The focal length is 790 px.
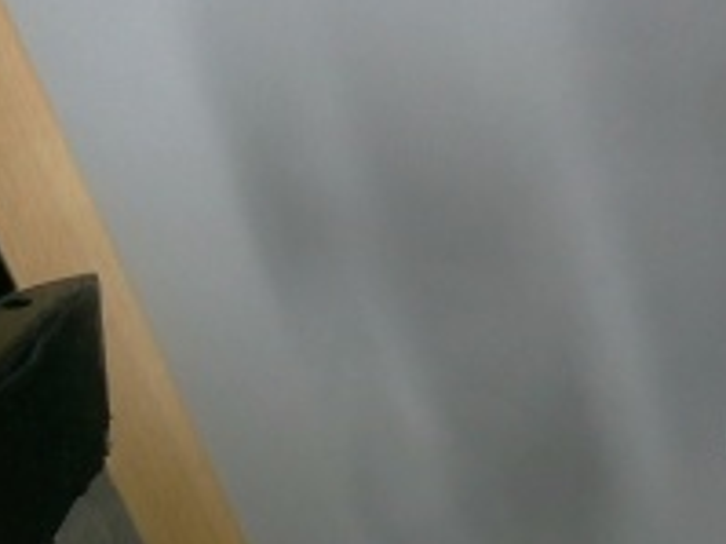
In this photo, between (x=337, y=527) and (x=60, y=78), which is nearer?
(x=60, y=78)

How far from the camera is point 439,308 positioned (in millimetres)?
148

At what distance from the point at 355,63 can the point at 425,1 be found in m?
0.015

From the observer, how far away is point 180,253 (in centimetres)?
14.8

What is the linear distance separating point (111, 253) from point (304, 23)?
66 millimetres

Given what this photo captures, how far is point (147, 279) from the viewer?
15.0 centimetres

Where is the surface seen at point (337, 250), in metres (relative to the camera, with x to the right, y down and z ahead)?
(-0.005, -0.004, 0.147)

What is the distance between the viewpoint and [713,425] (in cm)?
15.1

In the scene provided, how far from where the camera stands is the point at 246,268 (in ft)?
0.487

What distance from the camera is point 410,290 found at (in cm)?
14.8

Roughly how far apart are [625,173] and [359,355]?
5.9cm

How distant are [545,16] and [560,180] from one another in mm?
28

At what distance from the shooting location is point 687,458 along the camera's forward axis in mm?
153

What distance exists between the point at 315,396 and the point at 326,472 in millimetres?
17

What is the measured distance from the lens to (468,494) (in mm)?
158

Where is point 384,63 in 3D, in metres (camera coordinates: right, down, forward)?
(0.004, -0.036, 0.138)

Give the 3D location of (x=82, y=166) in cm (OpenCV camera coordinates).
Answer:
(-5.2, -1.9, 14.4)

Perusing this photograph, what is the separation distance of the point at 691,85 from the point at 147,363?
121 mm

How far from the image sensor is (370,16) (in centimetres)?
13.6
